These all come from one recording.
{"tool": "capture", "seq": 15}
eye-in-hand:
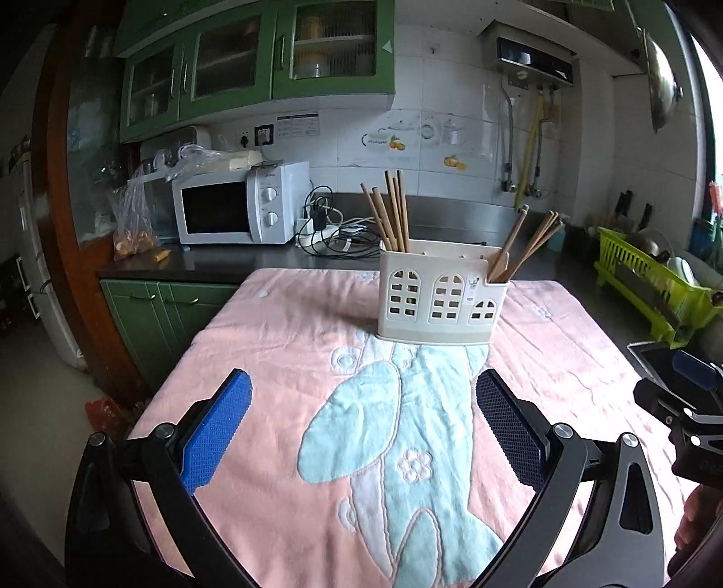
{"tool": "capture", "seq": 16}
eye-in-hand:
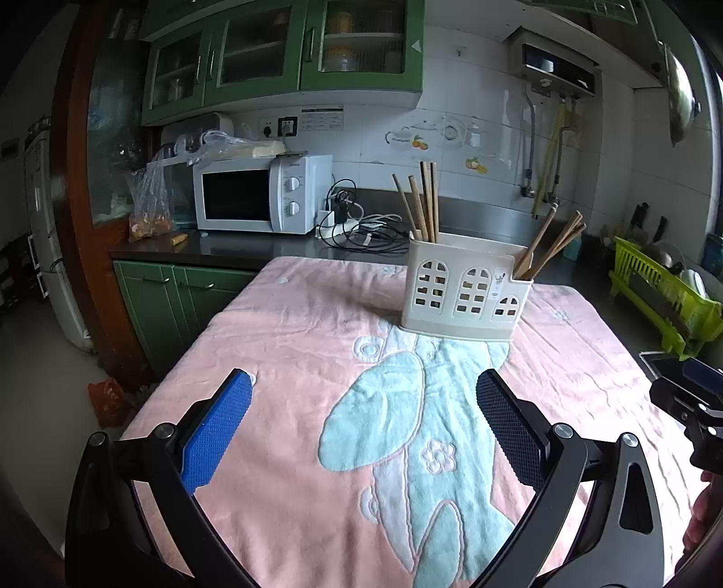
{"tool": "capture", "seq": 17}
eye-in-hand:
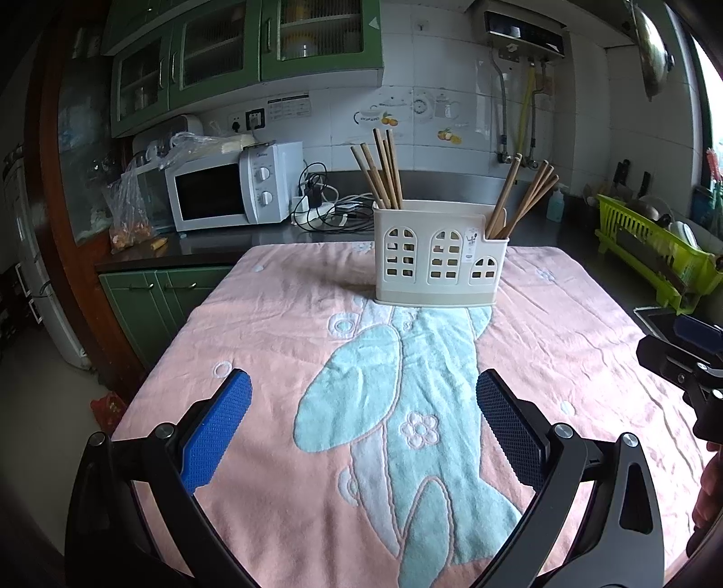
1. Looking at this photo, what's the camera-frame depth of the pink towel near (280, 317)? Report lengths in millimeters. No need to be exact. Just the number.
390
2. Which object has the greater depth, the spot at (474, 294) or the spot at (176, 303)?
spot at (176, 303)
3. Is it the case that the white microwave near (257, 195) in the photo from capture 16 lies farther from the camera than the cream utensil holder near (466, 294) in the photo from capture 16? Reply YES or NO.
YES
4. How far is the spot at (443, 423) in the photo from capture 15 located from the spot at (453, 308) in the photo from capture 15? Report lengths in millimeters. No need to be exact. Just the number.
167
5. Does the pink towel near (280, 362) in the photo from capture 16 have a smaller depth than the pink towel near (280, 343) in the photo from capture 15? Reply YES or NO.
YES
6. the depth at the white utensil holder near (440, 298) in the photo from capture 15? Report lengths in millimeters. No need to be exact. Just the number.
383
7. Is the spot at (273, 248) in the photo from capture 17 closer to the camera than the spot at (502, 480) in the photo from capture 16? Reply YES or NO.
NO
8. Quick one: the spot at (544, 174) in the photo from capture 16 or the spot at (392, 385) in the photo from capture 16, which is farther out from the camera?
spot at (544, 174) in the photo from capture 16
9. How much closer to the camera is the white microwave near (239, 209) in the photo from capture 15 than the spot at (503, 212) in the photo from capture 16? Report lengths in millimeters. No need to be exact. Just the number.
271
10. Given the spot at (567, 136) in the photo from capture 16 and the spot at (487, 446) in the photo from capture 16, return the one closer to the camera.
spot at (487, 446) in the photo from capture 16
